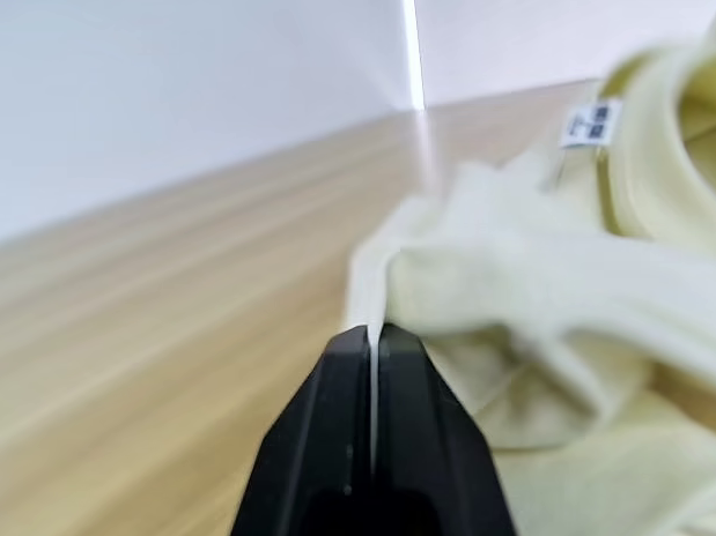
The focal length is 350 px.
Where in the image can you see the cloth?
[537, 282]

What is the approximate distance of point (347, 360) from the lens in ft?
0.242

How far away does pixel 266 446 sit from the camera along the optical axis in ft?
0.199

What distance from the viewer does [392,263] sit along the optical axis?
10.2 cm

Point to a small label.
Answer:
[585,123]

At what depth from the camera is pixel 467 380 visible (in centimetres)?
9.2

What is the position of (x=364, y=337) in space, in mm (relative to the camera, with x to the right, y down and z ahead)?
(2, 17, 83)

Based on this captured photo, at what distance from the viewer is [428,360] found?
0.074 meters

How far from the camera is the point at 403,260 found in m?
0.102

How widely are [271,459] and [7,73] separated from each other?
0.603 m

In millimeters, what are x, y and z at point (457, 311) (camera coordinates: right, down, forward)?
(26, 11, 91)

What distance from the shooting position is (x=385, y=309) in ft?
0.295

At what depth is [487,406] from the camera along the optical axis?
9.1 centimetres
